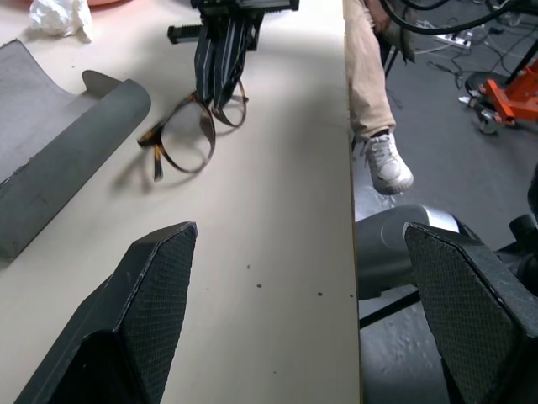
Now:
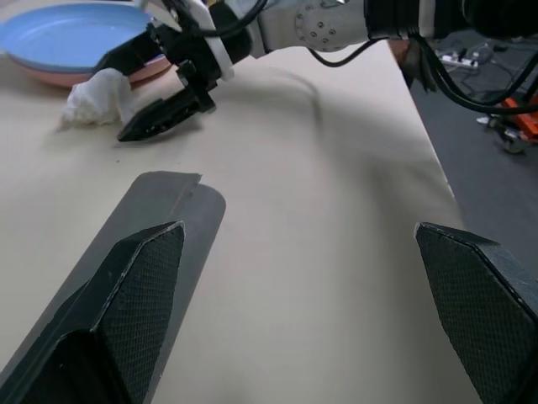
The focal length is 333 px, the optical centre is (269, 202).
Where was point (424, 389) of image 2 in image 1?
[273, 227]
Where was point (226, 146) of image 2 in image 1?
[172, 65]
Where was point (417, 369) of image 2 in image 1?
[273, 217]
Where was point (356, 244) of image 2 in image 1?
[258, 141]
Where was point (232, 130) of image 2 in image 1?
[180, 53]
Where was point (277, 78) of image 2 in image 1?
hidden
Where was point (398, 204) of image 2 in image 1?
[303, 118]
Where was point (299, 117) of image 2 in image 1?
hidden
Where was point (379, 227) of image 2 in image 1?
[281, 132]
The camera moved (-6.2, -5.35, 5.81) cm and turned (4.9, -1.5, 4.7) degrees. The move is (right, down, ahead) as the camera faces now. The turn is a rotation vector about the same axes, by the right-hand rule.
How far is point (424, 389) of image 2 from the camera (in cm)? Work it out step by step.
Same point in image 1: (273, 227)
Lens distortion: small
Corrected for the turn = (273, 227) rotated by (-4.9, 1.5, -4.7) degrees = (285, 255)
Disparity in x = 285 - 424 = -139 px
Pixels from centre = 285 - 269 = 16 px
Depth = (focal length * move right - pixels from centre * move ahead) / disparity = (333 * (-6.2) - 16 * 5.81) / (-139) = (-2064.6 - 92.96) / (-139) = -2157.56 / (-139) = 15.5 cm
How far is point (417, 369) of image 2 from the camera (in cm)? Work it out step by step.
Same point in image 1: (273, 217)
Lens distortion: small
Corrected for the turn = (273, 217) rotated by (-4.9, 1.5, -4.7) degrees = (284, 245)
Disparity in x = 284 - 417 = -133 px
Pixels from centre = 284 - 269 = 15 px
Depth = (focal length * move right - pixels from centre * move ahead) / disparity = (333 * (-6.2) - 15 * 5.81) / (-133) = (-2064.6 - 87.15) / (-133) = -2151.75 / (-133) = 16.2 cm
